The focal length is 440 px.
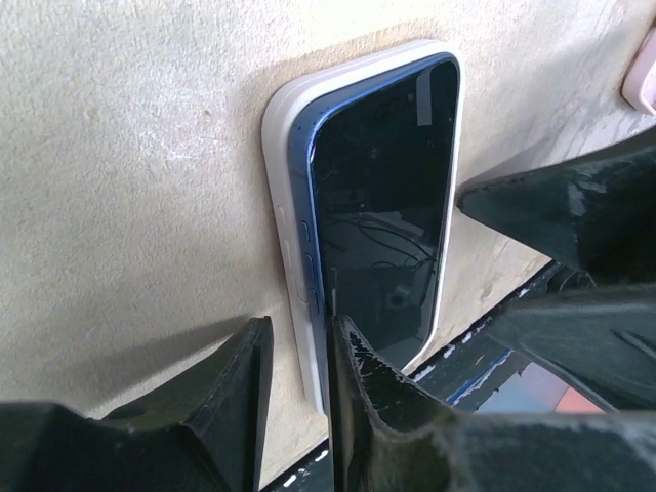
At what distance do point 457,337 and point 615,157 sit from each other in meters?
0.151

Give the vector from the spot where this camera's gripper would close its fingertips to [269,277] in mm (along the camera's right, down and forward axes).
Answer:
(-11, -16, 0)

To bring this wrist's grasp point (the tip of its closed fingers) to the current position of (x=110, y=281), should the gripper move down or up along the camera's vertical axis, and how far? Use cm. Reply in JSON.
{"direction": "up", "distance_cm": 1.7}

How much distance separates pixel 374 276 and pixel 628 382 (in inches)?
3.47

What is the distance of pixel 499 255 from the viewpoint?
276mm

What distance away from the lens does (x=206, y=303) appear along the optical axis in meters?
0.135

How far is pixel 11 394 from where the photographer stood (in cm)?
10.7

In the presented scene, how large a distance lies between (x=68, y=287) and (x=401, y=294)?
0.120 meters

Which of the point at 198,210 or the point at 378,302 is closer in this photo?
the point at 198,210

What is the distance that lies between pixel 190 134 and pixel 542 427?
99mm

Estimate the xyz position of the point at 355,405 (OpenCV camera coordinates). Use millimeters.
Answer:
(5, 28, 77)

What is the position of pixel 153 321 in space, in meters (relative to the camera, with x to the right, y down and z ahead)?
(-0.050, 0.022, 0.125)

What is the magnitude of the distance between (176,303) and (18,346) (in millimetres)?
39

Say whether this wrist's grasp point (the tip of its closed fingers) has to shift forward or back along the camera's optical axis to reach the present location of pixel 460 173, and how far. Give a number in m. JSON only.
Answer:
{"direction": "forward", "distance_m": 0.051}

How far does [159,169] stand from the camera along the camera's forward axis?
106mm

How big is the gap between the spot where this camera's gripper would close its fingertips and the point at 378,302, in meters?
0.038

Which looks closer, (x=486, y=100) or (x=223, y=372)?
(x=223, y=372)

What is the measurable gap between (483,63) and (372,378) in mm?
139

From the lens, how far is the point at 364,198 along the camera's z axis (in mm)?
138

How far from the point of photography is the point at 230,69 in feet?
0.349

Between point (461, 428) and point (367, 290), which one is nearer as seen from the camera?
point (461, 428)

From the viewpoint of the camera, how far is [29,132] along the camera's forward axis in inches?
3.35

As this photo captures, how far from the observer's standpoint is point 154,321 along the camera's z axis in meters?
0.125

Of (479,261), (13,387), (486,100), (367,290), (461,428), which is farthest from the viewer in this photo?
(479,261)

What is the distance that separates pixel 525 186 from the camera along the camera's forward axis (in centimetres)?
19.3

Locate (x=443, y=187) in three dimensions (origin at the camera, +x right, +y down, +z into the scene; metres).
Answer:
(0.043, -0.022, 0.166)

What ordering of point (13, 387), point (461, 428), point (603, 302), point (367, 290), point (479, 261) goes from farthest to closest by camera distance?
point (479, 261)
point (367, 290)
point (603, 302)
point (13, 387)
point (461, 428)
